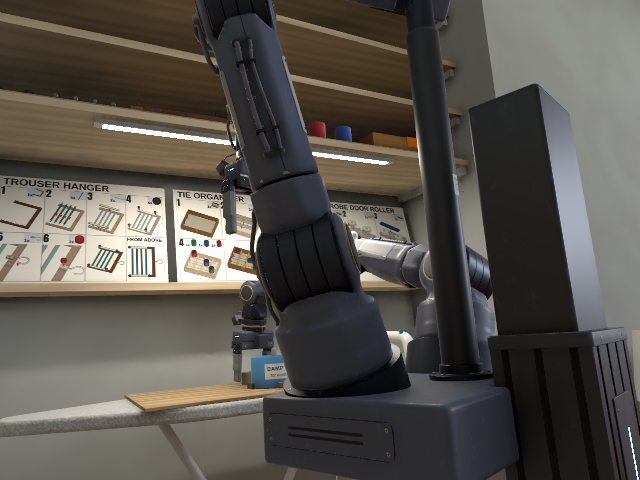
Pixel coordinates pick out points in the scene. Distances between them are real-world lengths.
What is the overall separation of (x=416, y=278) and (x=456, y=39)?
1.11 meters

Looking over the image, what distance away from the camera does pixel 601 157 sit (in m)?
1.74

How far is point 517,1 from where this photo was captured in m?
1.69

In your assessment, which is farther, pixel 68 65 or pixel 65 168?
pixel 65 168

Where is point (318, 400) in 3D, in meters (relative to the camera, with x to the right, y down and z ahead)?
(-0.002, 0.182, 0.550)

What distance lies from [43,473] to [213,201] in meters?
0.85

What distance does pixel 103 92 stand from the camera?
135.9 centimetres

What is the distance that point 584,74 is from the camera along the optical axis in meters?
1.80

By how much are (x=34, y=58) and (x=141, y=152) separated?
32.5cm

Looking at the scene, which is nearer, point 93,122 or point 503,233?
point 503,233

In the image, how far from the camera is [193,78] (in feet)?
4.32

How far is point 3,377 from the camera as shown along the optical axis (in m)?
1.23

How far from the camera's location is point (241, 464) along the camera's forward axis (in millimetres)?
1452

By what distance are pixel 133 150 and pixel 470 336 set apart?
1.04 m

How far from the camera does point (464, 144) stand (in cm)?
164.7

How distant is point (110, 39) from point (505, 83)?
1175 mm

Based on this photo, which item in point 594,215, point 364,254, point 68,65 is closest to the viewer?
point 364,254

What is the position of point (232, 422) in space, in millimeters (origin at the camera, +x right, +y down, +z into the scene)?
(-264, 551, 1465)

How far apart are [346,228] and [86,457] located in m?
1.10

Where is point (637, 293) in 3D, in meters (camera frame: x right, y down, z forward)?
(1.096, 0.185, 1.674)

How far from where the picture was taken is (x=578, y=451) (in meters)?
0.50

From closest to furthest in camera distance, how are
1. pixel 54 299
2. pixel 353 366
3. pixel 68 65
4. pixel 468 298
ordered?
pixel 353 366
pixel 468 298
pixel 68 65
pixel 54 299

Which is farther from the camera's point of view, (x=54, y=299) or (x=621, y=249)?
(x=621, y=249)
